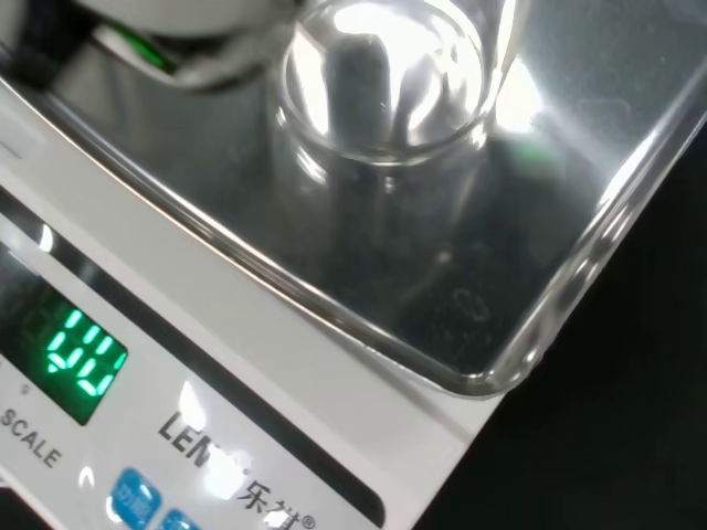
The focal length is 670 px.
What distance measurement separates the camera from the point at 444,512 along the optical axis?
202 millimetres

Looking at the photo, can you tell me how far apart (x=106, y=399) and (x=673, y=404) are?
16.9 cm

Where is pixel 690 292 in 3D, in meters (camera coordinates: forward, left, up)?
(0.228, -0.112, -0.009)

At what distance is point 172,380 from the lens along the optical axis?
0.578 feet

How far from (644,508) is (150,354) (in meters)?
0.150

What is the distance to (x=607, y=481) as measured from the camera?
206 mm

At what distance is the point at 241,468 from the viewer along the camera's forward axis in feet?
0.549

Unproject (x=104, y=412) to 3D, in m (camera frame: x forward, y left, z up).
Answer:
(0.176, 0.065, -0.038)

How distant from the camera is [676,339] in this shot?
22.2 cm

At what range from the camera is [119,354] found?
0.180 meters

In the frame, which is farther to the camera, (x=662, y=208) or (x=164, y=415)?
(x=662, y=208)

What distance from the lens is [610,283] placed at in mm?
229

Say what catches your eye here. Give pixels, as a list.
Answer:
- beaker (387, 104)
- pan (463, 288)

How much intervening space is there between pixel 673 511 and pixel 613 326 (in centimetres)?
5.8

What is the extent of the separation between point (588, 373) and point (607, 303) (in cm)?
2.6

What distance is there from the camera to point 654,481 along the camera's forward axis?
8.11 inches
